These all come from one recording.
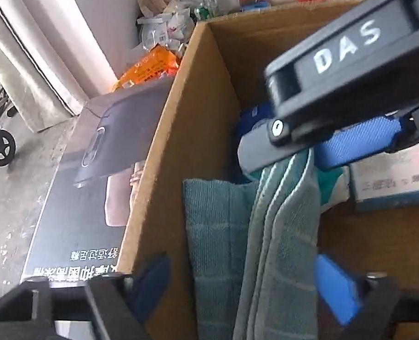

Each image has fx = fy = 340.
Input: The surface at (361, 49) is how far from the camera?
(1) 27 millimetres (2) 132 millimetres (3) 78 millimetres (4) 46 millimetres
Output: 3
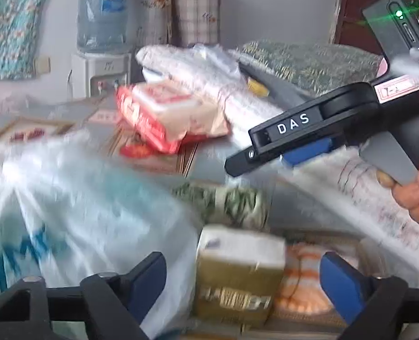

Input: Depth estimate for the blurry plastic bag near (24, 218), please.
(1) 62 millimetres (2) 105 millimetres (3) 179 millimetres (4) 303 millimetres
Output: 3
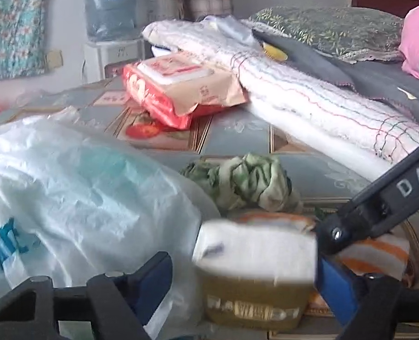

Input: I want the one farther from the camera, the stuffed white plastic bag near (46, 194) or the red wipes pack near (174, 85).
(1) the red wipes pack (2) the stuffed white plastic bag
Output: 1
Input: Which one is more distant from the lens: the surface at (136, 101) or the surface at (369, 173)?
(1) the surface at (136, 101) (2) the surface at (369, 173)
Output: 1
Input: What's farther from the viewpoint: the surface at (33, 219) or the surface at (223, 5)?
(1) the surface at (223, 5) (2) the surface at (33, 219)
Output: 1
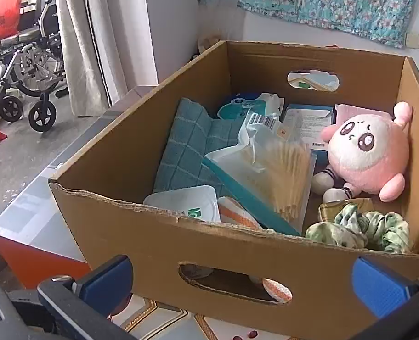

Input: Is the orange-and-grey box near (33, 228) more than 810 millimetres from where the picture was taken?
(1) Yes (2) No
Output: 2
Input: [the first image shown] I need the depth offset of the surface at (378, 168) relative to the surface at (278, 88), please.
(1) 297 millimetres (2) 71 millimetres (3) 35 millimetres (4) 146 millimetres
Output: 4
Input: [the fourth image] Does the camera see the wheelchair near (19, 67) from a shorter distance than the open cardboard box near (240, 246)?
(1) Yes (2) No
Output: 2
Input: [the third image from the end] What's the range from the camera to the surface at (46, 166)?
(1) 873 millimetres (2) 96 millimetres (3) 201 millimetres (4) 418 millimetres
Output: 3
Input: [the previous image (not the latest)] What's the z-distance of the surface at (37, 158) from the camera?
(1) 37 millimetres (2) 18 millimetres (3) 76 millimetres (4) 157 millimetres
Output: 4
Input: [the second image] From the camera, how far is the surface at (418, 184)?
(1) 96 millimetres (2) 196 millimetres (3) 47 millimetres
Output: 2
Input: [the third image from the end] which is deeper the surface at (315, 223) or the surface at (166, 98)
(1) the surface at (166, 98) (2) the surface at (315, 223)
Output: 1
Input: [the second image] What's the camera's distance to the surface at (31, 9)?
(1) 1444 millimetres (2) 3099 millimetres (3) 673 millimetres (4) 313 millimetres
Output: 1
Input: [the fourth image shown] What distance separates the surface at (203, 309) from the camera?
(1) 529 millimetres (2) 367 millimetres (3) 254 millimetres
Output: 3
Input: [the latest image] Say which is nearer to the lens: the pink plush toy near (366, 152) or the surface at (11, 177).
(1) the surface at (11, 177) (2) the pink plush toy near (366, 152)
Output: 2
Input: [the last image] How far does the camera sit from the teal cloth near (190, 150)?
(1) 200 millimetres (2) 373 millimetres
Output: 2
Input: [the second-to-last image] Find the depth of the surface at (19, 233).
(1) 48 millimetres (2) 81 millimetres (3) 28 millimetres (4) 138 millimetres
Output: 4
